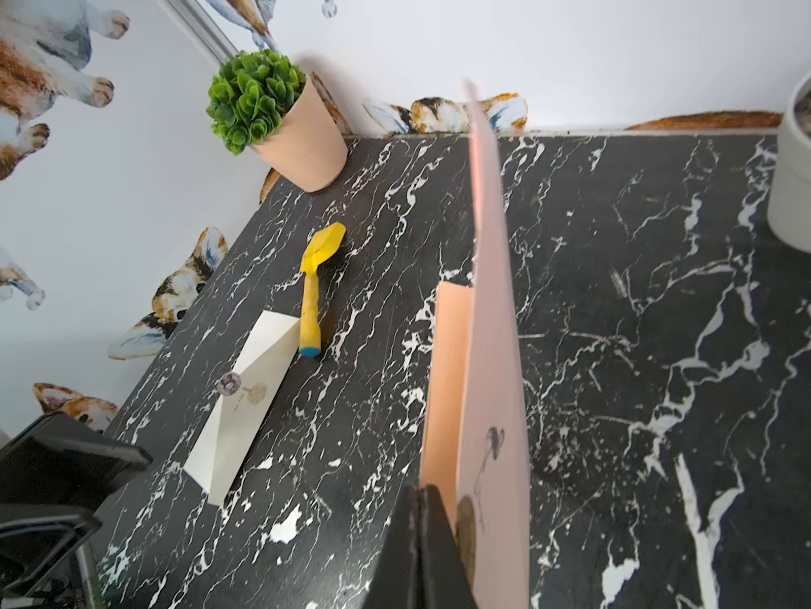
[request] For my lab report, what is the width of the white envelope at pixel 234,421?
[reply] 5.2 centimeters
